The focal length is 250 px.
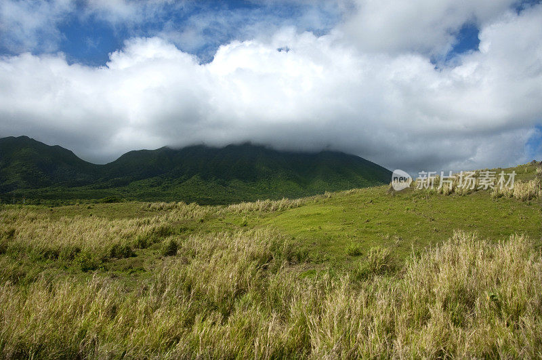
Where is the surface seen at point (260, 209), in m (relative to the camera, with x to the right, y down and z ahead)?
(-1.31, 3.71, 31.25)

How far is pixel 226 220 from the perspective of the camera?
2589 centimetres

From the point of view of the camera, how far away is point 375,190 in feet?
94.1

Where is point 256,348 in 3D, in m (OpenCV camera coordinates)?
(-0.18, 2.08, 3.09)

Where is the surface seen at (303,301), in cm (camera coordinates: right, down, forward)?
(55, 207, 427)

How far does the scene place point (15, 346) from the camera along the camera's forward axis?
284 cm

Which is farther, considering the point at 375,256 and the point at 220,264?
the point at 375,256

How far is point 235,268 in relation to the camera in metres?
6.23

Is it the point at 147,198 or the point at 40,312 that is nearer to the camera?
the point at 40,312

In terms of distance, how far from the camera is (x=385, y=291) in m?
5.17

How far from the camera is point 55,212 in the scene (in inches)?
1198

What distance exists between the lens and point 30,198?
58938mm

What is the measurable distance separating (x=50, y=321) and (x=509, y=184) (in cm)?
2706

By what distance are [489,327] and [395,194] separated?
74.8 feet

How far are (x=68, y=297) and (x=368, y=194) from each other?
26.9m

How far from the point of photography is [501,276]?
5.04 metres

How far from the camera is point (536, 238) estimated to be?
10391 millimetres

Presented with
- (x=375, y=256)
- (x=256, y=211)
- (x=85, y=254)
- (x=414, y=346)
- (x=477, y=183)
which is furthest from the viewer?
(x=256, y=211)

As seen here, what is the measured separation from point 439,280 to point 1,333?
663cm

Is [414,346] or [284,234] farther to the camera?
[284,234]

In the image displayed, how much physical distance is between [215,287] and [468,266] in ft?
17.7

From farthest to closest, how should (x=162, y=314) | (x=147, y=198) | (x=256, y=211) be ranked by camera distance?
(x=147, y=198)
(x=256, y=211)
(x=162, y=314)

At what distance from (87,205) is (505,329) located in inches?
1753
